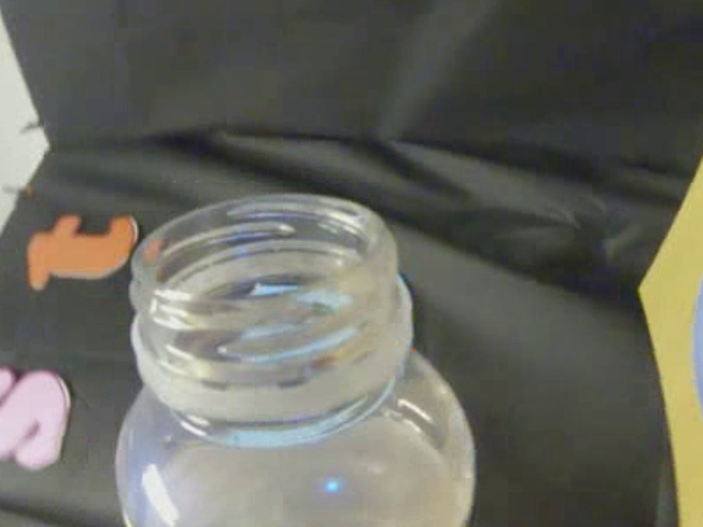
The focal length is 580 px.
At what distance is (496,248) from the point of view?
901 mm

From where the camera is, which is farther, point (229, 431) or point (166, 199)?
point (166, 199)

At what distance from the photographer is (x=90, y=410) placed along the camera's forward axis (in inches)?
33.57

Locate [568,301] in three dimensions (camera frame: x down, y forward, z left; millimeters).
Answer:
(59, 793, -315)

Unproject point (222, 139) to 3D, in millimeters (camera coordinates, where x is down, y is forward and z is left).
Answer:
(-335, 1295, 298)

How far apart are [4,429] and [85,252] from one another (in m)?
0.47

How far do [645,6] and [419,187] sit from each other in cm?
58.2

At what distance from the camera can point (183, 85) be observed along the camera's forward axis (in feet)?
4.06

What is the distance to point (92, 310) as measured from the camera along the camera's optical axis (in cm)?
101.4

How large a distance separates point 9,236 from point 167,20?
71.0cm

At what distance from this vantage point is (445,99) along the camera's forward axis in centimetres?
107.8

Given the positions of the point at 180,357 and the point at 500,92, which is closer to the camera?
the point at 180,357

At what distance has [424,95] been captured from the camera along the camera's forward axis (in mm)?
1086

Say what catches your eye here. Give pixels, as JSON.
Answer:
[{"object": "clear bottle", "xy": [294, 441]}]

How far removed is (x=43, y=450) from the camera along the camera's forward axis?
0.81 metres

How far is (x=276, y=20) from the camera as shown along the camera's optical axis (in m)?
1.08

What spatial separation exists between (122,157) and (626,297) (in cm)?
119.8

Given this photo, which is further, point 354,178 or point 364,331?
point 354,178
